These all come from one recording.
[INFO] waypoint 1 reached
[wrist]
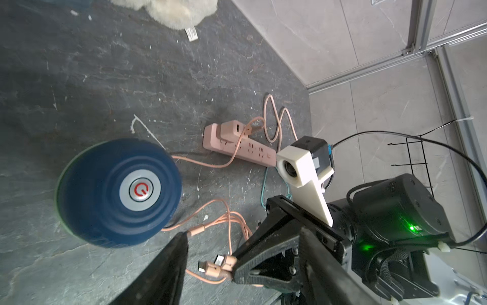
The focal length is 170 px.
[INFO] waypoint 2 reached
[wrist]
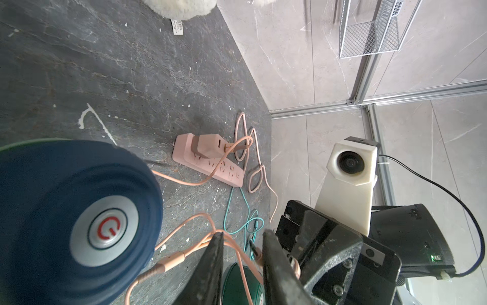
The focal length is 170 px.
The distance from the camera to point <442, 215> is 616mm.
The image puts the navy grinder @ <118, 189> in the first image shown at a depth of 123mm.
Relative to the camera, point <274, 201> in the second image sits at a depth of 830mm.
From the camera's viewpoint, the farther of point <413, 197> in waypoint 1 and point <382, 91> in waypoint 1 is point <382, 91> in waypoint 1.
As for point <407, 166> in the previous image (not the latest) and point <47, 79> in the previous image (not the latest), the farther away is point <407, 166> in the previous image (not the latest).
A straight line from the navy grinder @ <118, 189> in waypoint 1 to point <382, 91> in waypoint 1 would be 938mm long.
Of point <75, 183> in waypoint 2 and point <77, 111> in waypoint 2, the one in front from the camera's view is point <75, 183> in waypoint 2.
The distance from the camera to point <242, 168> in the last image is 520mm.
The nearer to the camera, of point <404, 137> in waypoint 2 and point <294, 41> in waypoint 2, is point <294, 41> in waypoint 2.
